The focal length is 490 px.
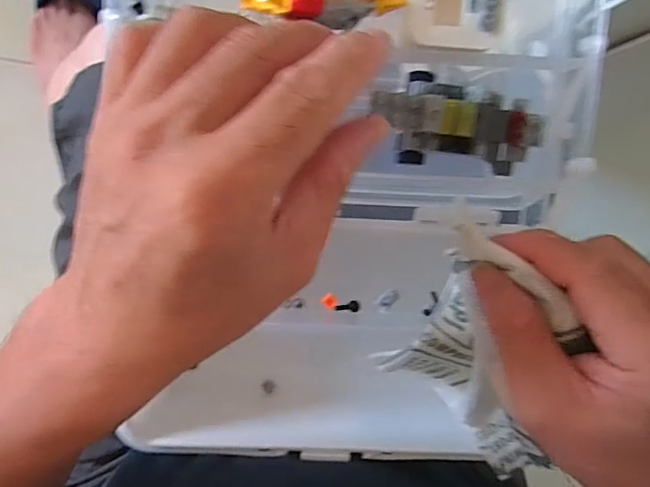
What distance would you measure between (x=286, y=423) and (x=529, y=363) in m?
0.183

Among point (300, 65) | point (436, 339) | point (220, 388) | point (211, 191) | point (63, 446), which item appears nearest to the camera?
point (211, 191)

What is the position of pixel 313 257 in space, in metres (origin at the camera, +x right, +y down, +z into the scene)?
(-0.005, 0.005, 0.195)

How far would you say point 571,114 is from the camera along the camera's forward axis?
0.806ft

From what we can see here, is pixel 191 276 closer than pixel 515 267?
Yes

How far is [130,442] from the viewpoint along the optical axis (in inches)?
12.17

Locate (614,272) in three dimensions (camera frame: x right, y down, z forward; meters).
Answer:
(0.121, 0.012, 0.211)

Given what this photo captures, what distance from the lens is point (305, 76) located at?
157 millimetres

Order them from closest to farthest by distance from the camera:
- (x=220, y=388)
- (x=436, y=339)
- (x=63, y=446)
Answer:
(x=63, y=446) → (x=436, y=339) → (x=220, y=388)

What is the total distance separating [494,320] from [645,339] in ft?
0.199

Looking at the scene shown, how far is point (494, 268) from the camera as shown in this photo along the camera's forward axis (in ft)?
0.794

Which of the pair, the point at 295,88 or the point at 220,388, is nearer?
the point at 295,88

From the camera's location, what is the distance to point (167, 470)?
301 millimetres

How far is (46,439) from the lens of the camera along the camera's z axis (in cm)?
18.6

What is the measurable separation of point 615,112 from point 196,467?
0.730 metres

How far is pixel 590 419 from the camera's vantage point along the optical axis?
0.215 m

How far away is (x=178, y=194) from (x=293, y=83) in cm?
5.2

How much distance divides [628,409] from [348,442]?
0.177m

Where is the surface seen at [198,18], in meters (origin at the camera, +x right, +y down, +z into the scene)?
(-0.045, -0.080, 0.171)

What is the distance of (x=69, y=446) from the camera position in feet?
0.633

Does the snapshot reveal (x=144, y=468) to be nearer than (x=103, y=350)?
No

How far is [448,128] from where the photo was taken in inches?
8.92

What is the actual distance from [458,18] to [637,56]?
59.9 cm
